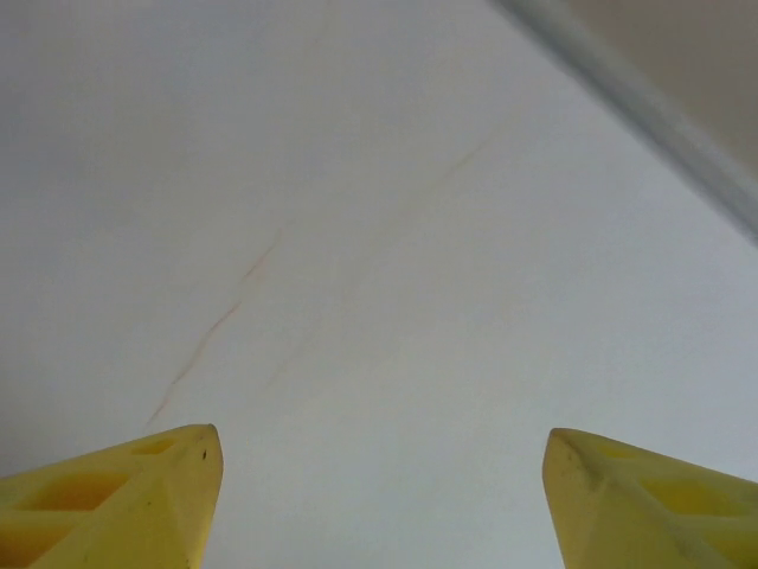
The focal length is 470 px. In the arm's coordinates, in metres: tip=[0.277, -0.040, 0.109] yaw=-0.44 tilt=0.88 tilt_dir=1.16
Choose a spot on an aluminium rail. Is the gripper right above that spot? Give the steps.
Aluminium rail: at (640, 106)
Where the gripper would land: (391, 469)
Error right in the image ≈ 0.142 m
Error up in the image ≈ 0.191 m
Image right, in the arm's axes = (cos(yaw), sin(yaw)) = (cos(-0.44), sin(-0.44)) = (0.905, -0.426)
Image up, in the arm's axes = (-sin(yaw), cos(yaw)) = (0.426, 0.905)
Move = error right × image right + error up × image up = 0.142 × (0.905, -0.426) + 0.191 × (0.426, 0.905) = (0.210, 0.112) m
Target = tip + move = (0.277, -0.040) + (0.210, 0.112) = (0.487, 0.072) m
Distance to move = √(0.210² + 0.112²) = 0.238 m
Lined up (within 0.02 m)? 0.238 ≥ 0.02, so no
